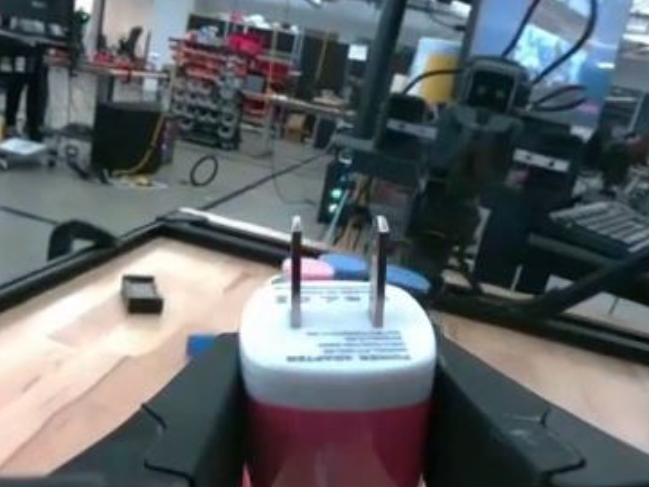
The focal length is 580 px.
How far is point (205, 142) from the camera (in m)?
5.727
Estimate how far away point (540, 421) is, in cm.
7.0
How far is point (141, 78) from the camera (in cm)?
515.1
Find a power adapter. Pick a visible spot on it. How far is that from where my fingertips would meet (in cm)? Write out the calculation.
Where the fingertips would meet: pixel (330, 355), depth ≈ 11.0 cm
Power adapter: pixel (337, 336), depth ≈ 8.7 cm
Forward = object depth - fingertip depth = 8.7 - 11.0 = -2.3 cm
Right of the fingertips ≈ -0.1 cm
Down from the fingertips ≈ -0.7 cm
Straight-line distance = √(forward² + right² + down²) = √((-2.3)² + (-0.1)² + (-0.7)²) = 2.4 cm
